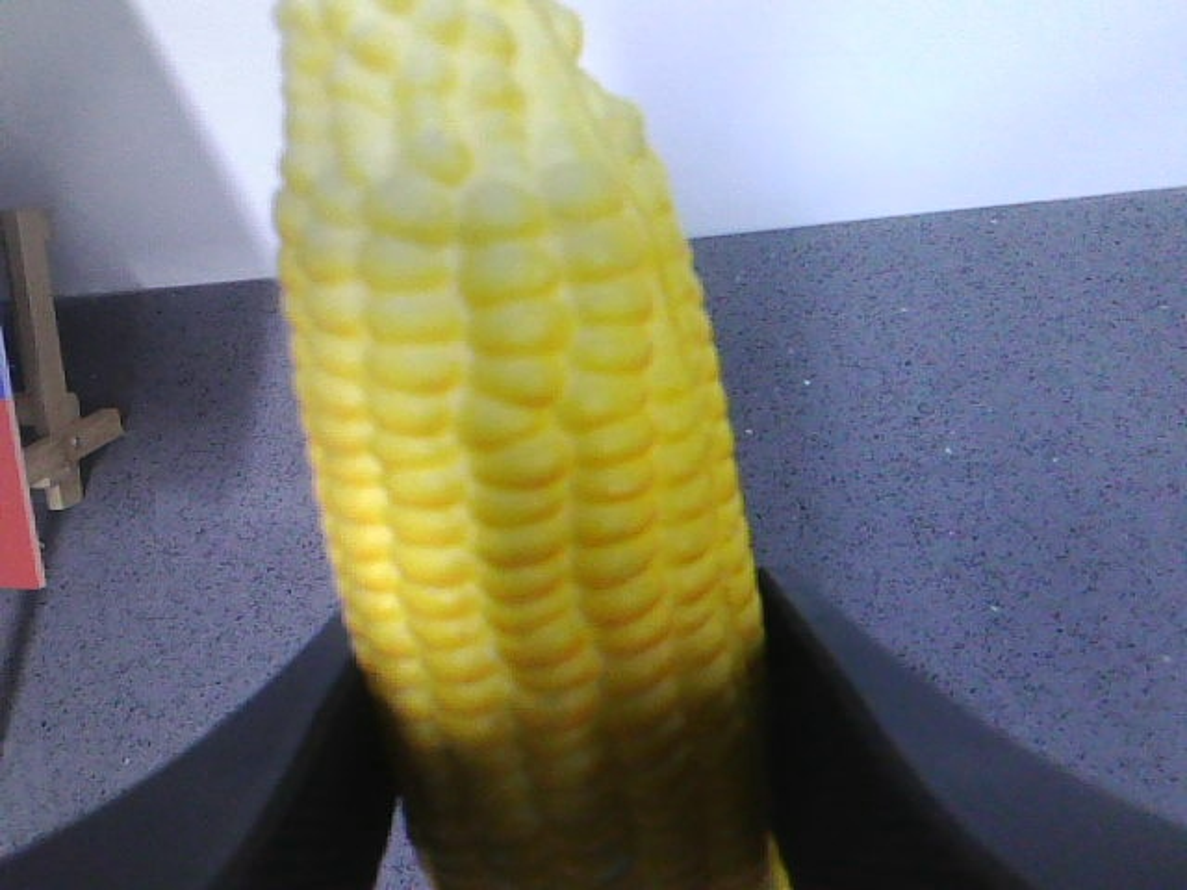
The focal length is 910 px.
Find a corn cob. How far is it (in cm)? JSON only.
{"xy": [509, 388], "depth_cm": 8.1}
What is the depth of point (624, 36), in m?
0.436
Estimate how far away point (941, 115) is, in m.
0.468
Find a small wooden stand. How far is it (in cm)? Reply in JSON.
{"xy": [47, 406], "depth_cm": 51.3}
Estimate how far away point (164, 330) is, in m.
0.591
